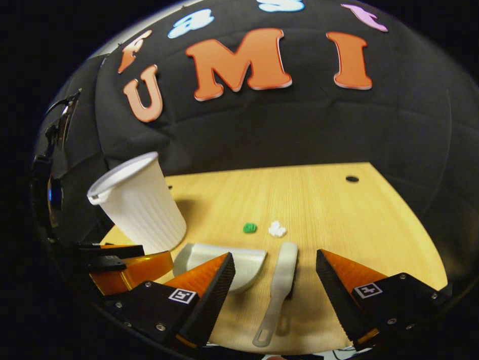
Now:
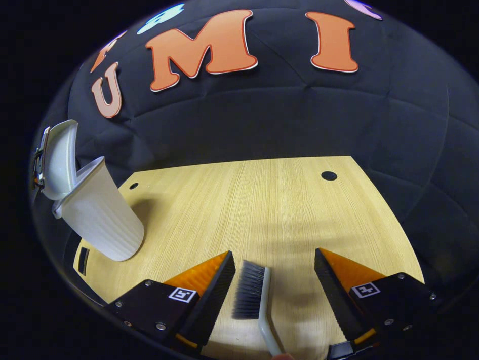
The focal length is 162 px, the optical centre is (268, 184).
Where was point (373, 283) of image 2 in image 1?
on the gripper
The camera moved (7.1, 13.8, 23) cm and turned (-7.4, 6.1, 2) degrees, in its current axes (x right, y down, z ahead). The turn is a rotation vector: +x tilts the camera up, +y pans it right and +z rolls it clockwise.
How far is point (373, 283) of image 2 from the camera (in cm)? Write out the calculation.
In image 1: it moves with the camera, so can't triangulate
Depth: about 6.5 cm
